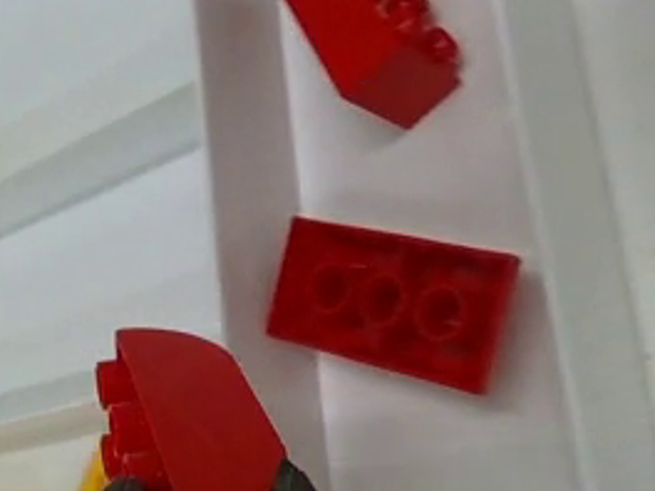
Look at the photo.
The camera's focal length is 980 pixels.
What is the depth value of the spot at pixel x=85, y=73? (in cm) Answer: 34.8
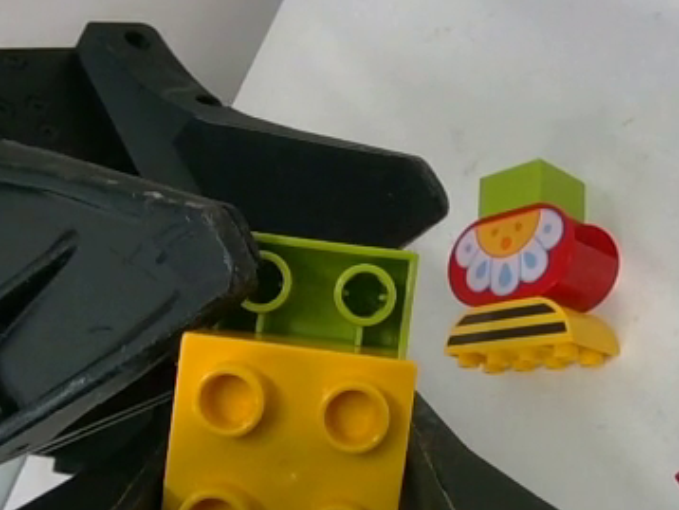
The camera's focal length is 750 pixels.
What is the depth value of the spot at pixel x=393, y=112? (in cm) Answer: 44.2
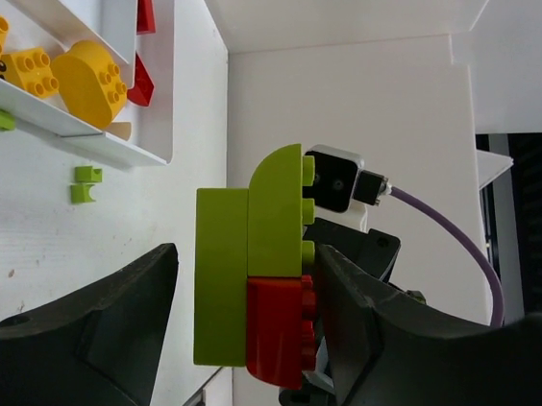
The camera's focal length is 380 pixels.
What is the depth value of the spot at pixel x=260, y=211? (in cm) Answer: 13.1
